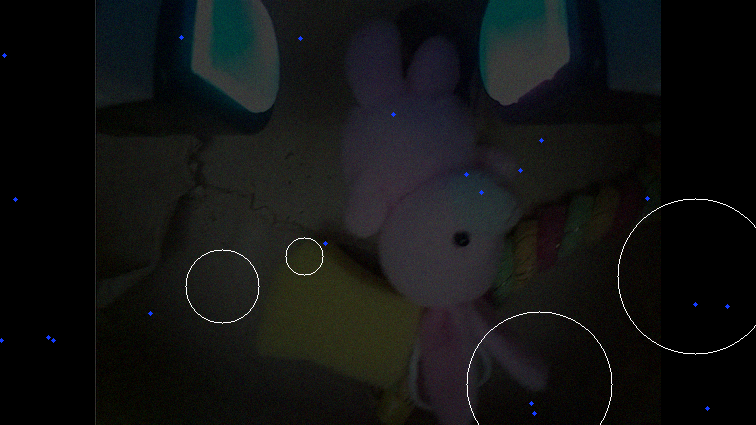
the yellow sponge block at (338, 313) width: 0.034 m.
